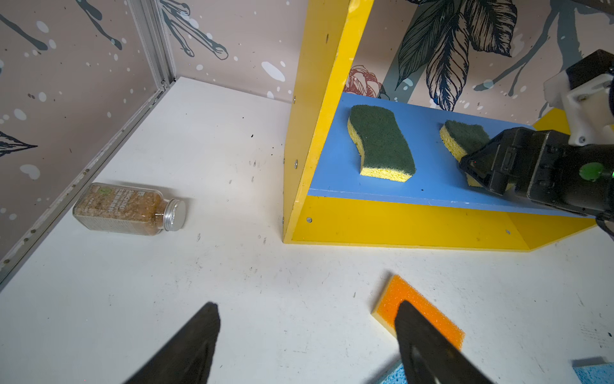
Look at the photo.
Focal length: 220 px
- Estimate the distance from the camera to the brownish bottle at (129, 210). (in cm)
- 28.0 cm
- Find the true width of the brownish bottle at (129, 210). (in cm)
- 6.1 cm
